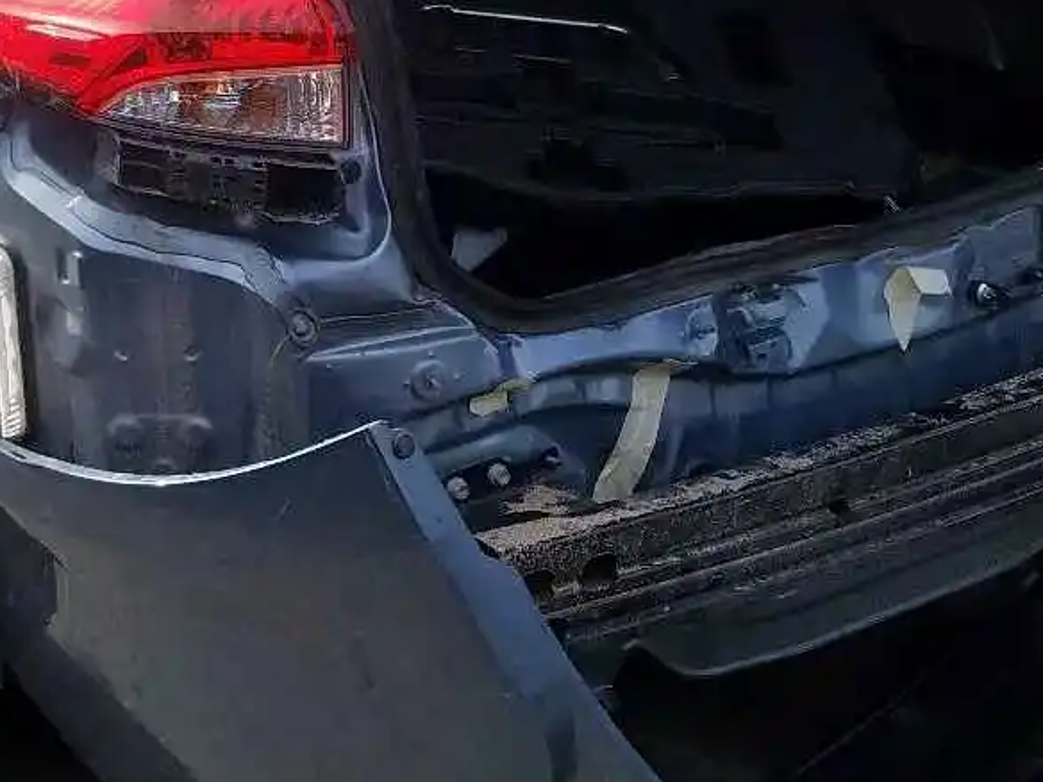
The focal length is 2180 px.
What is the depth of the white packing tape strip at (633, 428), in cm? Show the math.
Edges: (661, 364), (610, 503)
Actual size: about 14.3 cm
Size in the image = sqrt((661 - 610)^2 + (503 - 364)^2) = 148 px
Depth = focal length * actual size / size in the image = 2180 * 14.3 / 148 = 210.6 cm
